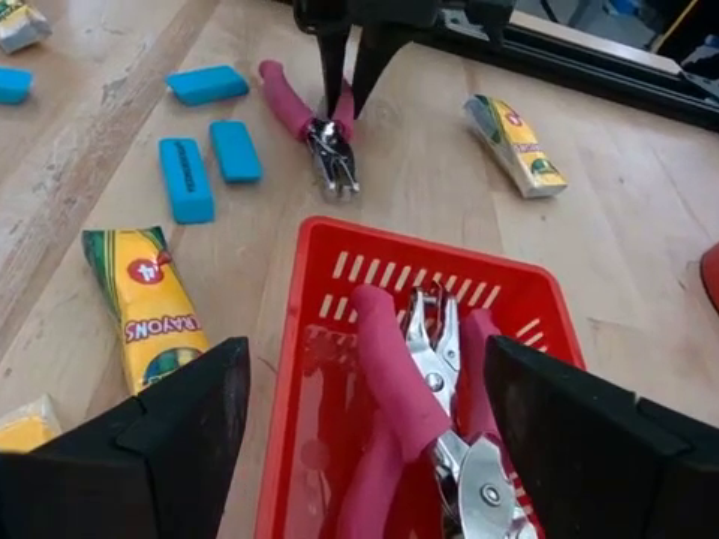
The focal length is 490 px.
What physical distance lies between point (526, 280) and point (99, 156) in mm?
232

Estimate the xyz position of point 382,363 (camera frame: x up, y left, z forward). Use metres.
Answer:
(-0.033, -0.008, 0.173)

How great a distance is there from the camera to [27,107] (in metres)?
0.267

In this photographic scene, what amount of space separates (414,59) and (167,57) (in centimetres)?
22.3

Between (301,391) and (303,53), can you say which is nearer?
(301,391)

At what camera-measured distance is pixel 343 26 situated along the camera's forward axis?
0.291 metres

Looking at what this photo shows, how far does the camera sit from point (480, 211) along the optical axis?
1.080 feet

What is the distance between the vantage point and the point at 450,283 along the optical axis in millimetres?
217

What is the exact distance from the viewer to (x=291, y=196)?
0.285 m

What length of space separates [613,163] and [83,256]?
414 millimetres

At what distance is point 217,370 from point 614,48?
0.672 metres

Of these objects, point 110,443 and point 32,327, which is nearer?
point 110,443

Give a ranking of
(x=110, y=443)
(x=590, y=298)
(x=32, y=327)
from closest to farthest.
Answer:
(x=110, y=443) < (x=32, y=327) < (x=590, y=298)

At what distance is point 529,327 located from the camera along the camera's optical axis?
0.212 meters

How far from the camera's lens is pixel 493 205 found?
13.34 inches

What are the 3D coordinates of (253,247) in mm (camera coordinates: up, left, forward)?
(11, 56, 250)

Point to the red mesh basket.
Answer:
[348, 393]

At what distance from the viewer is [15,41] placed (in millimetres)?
286
